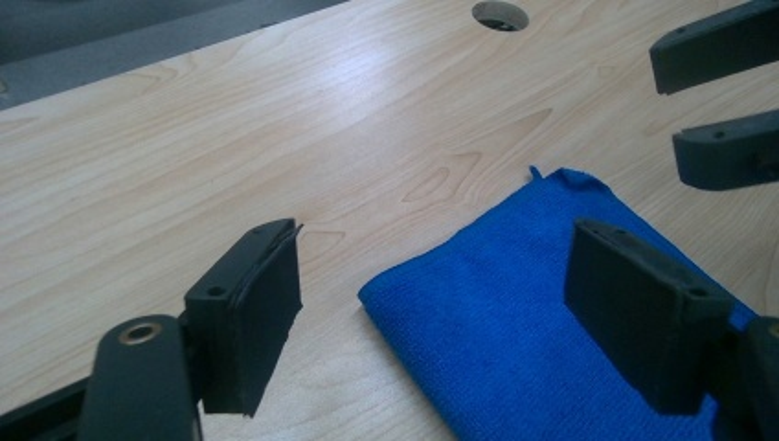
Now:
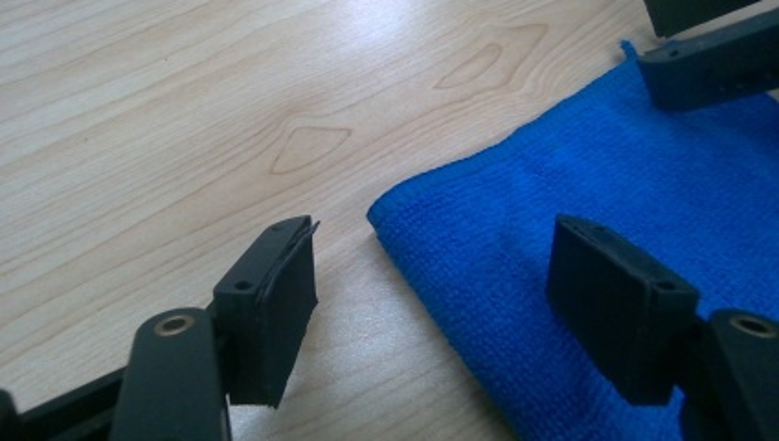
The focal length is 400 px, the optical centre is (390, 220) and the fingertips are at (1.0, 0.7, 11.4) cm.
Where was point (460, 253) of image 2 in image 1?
[417, 319]
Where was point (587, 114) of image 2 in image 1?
[504, 219]
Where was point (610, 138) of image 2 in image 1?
[520, 237]
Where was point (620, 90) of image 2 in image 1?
[528, 202]
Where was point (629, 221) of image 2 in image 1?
[530, 295]
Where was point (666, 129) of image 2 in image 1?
[557, 229]
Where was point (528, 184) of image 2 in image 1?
[464, 270]
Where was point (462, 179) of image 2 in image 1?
[420, 268]
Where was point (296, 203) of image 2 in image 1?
[308, 286]
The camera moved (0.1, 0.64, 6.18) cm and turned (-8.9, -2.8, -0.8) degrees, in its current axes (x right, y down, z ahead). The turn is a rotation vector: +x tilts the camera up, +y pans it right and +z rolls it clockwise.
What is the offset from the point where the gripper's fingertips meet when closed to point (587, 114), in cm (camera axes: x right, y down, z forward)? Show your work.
Same point in image 1: (504, 219)
Lens distortion: small
Corrected for the turn = (504, 219) rotated by (8.9, 2.8, 0.8) degrees = (527, 158)
Parallax in x = 527 − 587 = -60 px
Pixels from centre = 527 − 390 = 137 px
Depth = (focal length × move right − pixels from centre × move ahead) ÷ parallax = (400 × 0.1 − 137 × 6.18) ÷ (-60) = (40 − 846.66) ÷ (-60) = -806.66 ÷ (-60) = 13.4 cm
Right of the camera = (x − centre x) × depth ÷ focal length = (587 − 390) × 13.4 ÷ 400 = 6.6 cm
Down from the camera = (y − centre y) × depth ÷ focal length = (114 − 220) × 13.4 ÷ 400 = -3.6 cm
From the fingertips = (right, down, depth) − fingertips = (6.6, -3.6, 13.4) − (1.0, 0.7, 11.4) = (5.6, -4.3, 2.0) cm
Would the fingertips close on that exact spot? no
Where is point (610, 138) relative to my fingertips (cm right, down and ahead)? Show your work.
Same point in image 1: (520, 237)
Lens distortion: small
Corrected for the turn = (520, 237) rotated by (8.9, 2.8, 0.8) degrees = (543, 176)
Parallax in x = 543 − 610 = -67 px
Pixels from centre = 543 − 390 = 153 px
Depth = (focal length × move right − pixels from centre × move ahead) ÷ parallax = (400 × 0.1 − 153 × 6.18) ÷ (-67) = (40 − 945.54) ÷ (-67) = -905.54 ÷ (-67) = 13.5 cm
Right of the camera = (x − centre x) × depth ÷ focal length = (610 − 390) × 13.5 ÷ 400 = 7.4 cm
Down from the camera = (y − centre y) × depth ÷ focal length = (138 − 220) × 13.5 ÷ 400 = -2.8 cm
From the fingertips = (right, down, depth) − fingertips = (7.4, -2.8, 13.5) − (1.0, 0.7, 11.4) = (6.4, -3.5, 2.1) cm
Would the fingertips close on that exact spot? no
